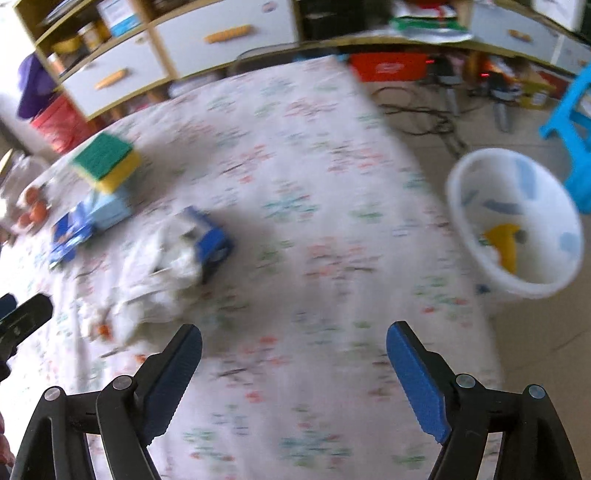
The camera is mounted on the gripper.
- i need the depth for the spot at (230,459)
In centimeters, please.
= 14.2
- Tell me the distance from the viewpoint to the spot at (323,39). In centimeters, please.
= 52.0
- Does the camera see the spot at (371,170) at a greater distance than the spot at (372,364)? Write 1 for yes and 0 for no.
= 1
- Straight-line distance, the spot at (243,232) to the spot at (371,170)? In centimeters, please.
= 12.9
